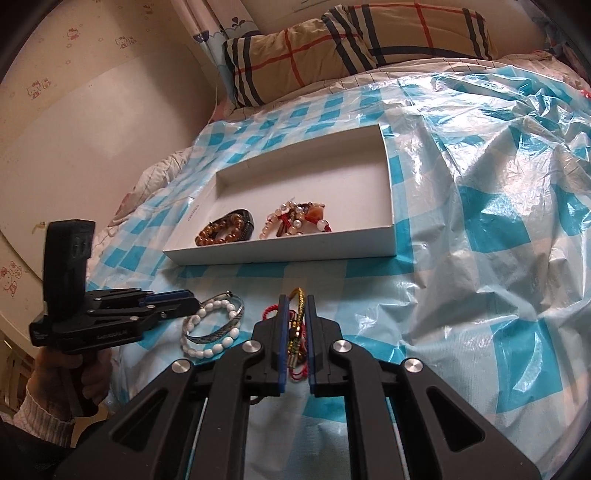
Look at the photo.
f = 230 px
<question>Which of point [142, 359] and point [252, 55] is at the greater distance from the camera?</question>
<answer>point [252, 55]</answer>
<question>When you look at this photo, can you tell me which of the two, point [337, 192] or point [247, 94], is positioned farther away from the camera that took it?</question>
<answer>point [247, 94]</answer>
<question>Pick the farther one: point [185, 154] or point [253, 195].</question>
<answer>point [185, 154]</answer>
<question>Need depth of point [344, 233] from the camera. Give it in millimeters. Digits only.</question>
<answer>166</answer>
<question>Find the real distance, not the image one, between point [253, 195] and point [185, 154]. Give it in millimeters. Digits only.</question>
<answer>649</answer>
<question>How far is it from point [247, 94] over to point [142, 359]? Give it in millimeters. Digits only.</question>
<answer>1058</answer>
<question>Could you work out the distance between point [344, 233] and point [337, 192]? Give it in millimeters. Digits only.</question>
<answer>100</answer>
